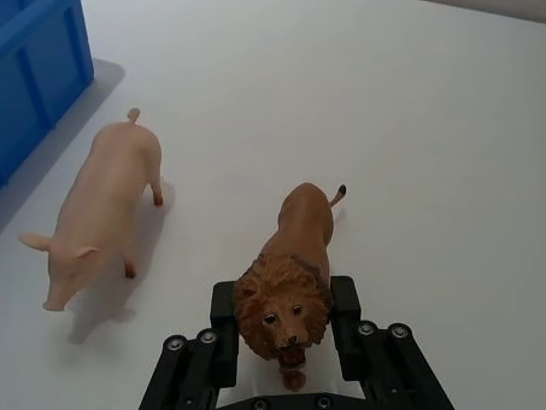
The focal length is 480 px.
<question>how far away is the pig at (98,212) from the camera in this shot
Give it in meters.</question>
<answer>Looks like 0.184 m.</answer>
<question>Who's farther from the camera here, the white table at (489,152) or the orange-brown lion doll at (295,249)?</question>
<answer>The white table is the farther one.</answer>
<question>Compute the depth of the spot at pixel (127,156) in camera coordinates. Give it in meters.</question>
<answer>Roughly 0.202 m from the viewpoint.</answer>
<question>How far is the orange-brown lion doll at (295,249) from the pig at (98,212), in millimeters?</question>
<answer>The distance is about 79 mm.</answer>
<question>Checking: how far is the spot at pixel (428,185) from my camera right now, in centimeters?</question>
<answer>It's roughly 27.5 cm from the lens.</answer>
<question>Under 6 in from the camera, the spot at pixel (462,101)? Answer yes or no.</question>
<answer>No</answer>
